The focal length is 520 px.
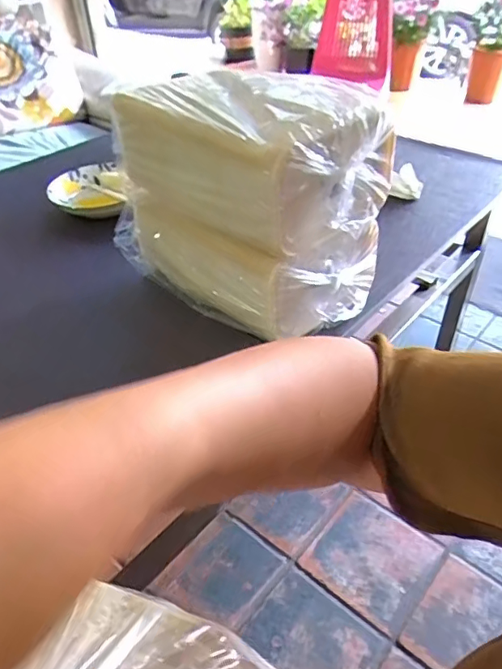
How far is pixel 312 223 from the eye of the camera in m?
0.554

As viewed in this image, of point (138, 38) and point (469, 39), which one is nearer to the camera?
point (469, 39)

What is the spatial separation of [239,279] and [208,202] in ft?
0.300

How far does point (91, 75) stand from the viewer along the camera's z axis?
138.9 centimetres

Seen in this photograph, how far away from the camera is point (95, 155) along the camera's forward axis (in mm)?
941

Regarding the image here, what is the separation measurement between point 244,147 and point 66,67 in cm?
112.3

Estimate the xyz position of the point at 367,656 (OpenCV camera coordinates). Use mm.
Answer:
(198, 543, 884)

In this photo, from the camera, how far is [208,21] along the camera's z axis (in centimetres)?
246.6

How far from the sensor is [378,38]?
5.172 feet

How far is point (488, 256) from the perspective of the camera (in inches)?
59.47

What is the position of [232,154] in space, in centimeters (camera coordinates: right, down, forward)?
(-1.7, -17.0, 49.5)

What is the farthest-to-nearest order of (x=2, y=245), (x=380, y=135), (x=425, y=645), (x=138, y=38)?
1. (x=138, y=38)
2. (x=425, y=645)
3. (x=2, y=245)
4. (x=380, y=135)

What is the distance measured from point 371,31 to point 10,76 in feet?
3.349

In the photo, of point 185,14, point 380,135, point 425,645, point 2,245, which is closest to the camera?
point 380,135

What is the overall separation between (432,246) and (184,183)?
1.397ft

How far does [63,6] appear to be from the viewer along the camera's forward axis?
1466 mm

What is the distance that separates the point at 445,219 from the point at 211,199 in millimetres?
473

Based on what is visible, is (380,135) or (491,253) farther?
(491,253)

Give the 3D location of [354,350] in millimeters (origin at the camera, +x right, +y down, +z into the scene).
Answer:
(63, 10, 319)

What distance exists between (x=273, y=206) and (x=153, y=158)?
179 millimetres

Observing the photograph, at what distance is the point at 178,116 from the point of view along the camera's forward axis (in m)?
0.529

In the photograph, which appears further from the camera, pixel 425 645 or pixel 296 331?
pixel 425 645

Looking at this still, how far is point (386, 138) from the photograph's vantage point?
587 mm
